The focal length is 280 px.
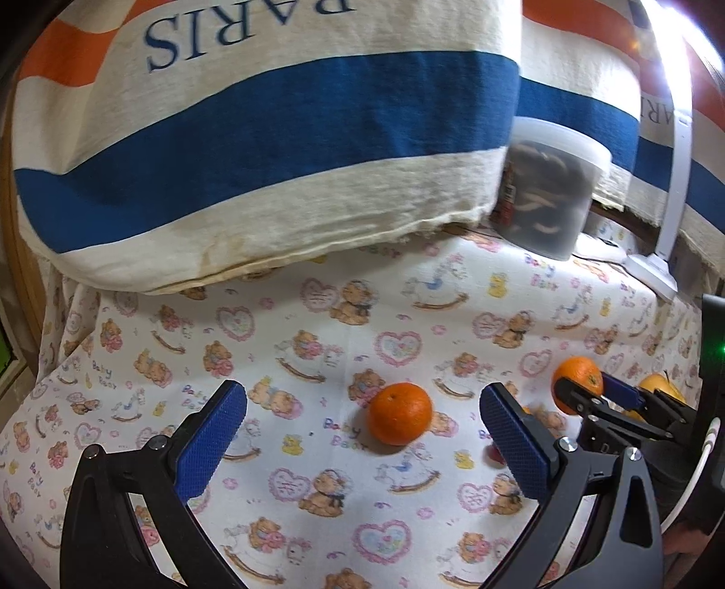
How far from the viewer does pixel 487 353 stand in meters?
0.213

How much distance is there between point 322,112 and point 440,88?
0.065 meters

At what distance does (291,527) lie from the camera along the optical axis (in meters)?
0.126

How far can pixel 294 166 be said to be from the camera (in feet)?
0.412

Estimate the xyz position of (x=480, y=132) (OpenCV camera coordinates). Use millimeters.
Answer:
(67, -96, 125)

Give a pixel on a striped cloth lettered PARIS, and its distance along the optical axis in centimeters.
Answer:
[272, 113], 11.2 centimeters

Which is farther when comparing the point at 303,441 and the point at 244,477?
the point at 303,441

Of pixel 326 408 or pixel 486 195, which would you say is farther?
pixel 326 408

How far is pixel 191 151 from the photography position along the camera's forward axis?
11.3 cm

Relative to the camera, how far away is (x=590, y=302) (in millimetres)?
186

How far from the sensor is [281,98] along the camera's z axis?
0.357 feet

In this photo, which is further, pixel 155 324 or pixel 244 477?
pixel 155 324

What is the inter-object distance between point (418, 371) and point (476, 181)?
15.3 centimetres

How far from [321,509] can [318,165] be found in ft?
0.663

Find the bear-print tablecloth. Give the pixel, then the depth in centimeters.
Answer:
[272, 363], 21.9 centimeters

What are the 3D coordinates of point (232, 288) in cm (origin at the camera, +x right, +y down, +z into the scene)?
(-9.8, -1.1, 19.7)

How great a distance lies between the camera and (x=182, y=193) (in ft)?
0.398

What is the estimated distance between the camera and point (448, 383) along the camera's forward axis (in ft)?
0.739

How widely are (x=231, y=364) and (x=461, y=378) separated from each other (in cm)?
20.0
